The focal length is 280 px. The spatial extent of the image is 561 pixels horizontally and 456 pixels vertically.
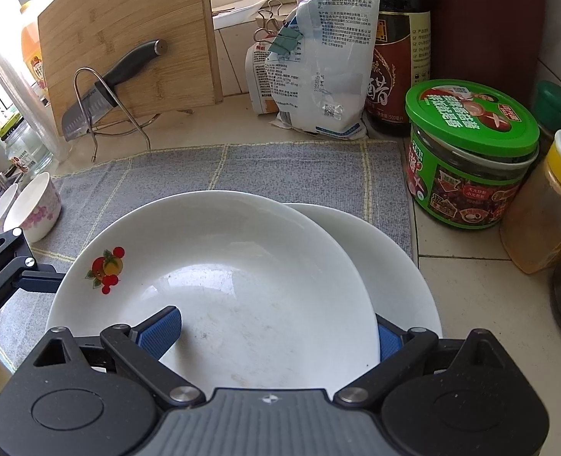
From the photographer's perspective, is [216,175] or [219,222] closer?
[219,222]

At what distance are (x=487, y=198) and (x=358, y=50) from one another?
0.148 m

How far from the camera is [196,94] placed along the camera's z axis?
10.55 inches

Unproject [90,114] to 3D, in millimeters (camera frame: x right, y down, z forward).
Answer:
(-276, -171, 325)

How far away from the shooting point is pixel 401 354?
0.230 ft

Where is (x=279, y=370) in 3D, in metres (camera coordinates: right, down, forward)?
(0.000, 0.069, 0.126)

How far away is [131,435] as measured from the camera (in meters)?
0.036

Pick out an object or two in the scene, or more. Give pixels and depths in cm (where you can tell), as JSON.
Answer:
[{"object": "grey mat", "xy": [279, 165], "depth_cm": 26.5}, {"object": "plain white plate", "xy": [398, 273]}]

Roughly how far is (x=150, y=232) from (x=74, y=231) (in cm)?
23.0

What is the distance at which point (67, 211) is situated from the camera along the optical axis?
1.036 ft

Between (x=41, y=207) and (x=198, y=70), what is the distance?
0.262 meters

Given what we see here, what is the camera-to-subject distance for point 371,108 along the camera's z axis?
0.827 feet

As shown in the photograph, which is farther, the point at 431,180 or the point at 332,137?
the point at 332,137

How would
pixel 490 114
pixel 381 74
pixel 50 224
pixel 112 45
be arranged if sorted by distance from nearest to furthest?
1. pixel 490 114
2. pixel 381 74
3. pixel 112 45
4. pixel 50 224

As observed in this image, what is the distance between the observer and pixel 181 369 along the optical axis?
0.133 m

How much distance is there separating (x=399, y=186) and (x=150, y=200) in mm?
244

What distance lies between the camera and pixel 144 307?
146 mm

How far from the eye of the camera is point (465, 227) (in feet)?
0.589
